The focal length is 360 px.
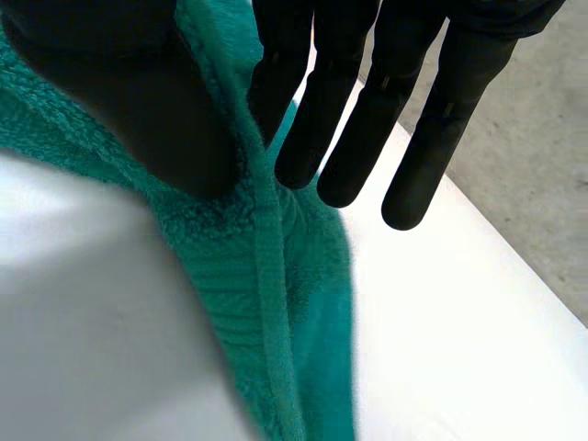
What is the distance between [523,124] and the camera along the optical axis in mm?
437

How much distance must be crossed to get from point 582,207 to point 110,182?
493 mm

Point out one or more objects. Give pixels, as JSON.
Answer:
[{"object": "towel", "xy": [277, 277]}]

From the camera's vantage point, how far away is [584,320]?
1.390 ft

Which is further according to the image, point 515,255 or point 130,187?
point 515,255

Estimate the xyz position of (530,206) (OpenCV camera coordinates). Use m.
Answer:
(0.302, -0.014, 0.452)

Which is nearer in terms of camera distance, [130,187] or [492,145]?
[130,187]

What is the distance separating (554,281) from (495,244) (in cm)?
12.0

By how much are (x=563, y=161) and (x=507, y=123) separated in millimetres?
76

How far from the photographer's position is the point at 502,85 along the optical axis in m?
0.440

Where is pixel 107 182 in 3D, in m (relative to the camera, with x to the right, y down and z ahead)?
(-0.080, -0.015, 0.156)

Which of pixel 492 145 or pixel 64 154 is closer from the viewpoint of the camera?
pixel 64 154

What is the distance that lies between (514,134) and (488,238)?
143 millimetres

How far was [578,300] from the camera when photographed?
0.436m

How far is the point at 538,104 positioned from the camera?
1.387ft

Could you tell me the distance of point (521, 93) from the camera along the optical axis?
1.412 feet

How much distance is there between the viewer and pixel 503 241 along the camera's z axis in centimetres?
43.4

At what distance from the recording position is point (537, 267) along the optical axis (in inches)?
18.18
